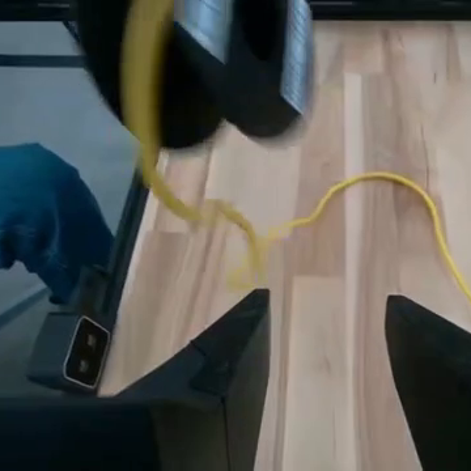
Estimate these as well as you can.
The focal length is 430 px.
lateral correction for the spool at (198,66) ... Left.
